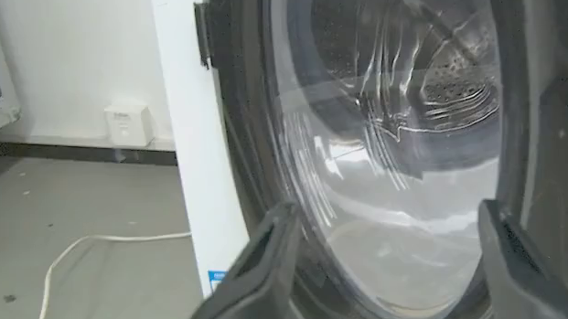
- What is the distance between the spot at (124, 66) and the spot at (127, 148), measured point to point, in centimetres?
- approx. 21.5 cm
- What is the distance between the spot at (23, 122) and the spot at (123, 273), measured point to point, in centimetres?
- approx. 61.9 cm
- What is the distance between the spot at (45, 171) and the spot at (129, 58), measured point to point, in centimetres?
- approx. 38.4 cm
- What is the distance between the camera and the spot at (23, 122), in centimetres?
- approx. 130.1 cm
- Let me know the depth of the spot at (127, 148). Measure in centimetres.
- approx. 125.7 cm
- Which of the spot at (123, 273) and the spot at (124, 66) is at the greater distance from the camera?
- the spot at (124, 66)
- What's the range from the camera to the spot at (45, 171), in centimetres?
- approx. 128.5 cm
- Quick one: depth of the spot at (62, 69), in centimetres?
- approx. 119.9 cm
